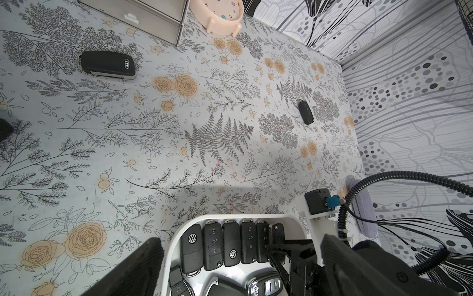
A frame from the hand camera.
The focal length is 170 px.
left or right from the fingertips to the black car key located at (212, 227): Left
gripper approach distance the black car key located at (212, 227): 129 mm
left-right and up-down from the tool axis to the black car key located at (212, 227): 44 mm left / 145 mm down
